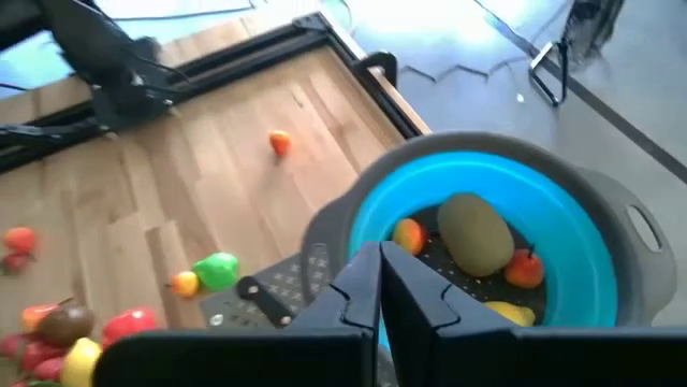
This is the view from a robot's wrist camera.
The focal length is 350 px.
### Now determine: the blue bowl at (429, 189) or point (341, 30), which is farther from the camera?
point (341, 30)

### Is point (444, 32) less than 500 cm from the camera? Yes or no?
yes

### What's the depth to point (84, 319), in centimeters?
41.6 cm

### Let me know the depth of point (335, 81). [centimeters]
62.0 cm

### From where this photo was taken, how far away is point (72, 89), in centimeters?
64.2 cm

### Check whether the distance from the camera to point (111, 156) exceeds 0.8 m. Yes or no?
no

